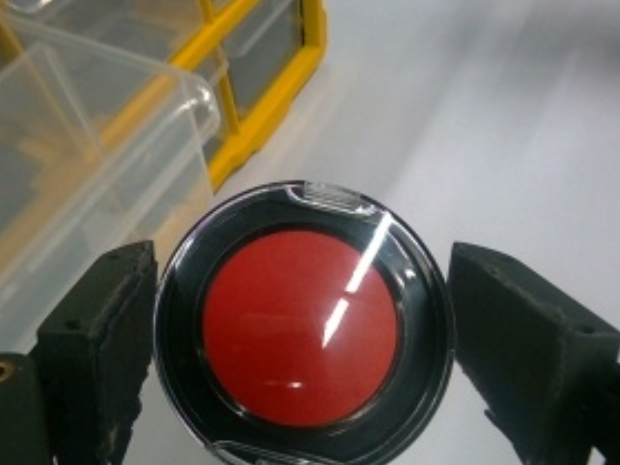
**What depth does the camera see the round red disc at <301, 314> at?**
The depth of the round red disc at <301, 314> is 8.4 centimetres.

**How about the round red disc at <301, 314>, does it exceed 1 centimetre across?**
Yes

